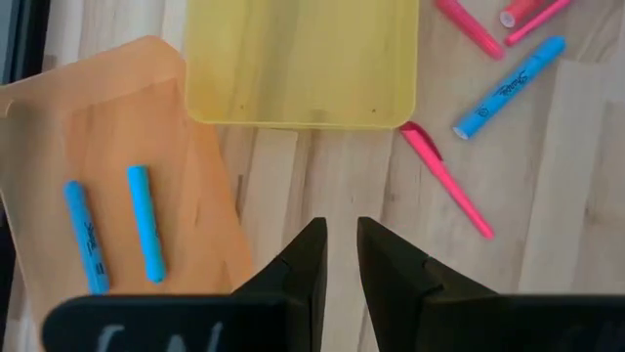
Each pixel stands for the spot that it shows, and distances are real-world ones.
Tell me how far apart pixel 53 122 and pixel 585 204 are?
21.10 inches

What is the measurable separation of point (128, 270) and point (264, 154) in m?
0.191

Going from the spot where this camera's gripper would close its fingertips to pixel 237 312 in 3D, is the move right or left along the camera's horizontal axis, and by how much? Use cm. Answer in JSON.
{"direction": "left", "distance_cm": 1.9}

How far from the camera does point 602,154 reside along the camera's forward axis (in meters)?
0.290

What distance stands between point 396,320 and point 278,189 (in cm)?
25.6

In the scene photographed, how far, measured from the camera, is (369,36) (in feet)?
1.014

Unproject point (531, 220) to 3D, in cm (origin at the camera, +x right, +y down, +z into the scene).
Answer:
(20.5, 3.9, 29.6)

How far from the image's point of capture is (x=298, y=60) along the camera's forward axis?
0.316 metres

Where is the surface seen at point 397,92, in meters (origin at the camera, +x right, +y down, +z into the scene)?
(0.078, -0.081, 0.298)

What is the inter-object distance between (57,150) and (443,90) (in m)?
0.406

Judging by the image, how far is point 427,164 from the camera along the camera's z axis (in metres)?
0.300

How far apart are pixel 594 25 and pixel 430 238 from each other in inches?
9.73

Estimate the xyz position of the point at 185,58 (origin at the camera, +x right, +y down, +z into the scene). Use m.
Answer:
(-0.135, -0.125, 0.326)

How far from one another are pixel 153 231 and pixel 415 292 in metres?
0.318

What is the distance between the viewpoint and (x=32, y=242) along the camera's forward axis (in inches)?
13.45

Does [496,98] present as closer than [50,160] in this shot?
Yes

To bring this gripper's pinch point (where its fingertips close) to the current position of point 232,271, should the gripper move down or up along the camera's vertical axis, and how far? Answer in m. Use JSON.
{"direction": "down", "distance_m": 0.076}

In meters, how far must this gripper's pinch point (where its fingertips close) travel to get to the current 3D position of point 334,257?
0.213

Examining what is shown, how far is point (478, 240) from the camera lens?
0.301 meters

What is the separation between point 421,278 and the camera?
0.213 ft

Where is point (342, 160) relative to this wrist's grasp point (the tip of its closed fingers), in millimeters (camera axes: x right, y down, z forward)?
(17, -37, 203)

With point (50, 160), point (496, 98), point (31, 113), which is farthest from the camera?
point (50, 160)

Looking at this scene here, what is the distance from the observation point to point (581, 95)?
29.1 centimetres

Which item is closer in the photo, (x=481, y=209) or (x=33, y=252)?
(x=481, y=209)

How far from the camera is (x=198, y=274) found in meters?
0.327

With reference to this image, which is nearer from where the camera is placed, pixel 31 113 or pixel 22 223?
pixel 31 113

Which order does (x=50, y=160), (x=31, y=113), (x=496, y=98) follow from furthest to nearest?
(x=50, y=160) > (x=31, y=113) > (x=496, y=98)
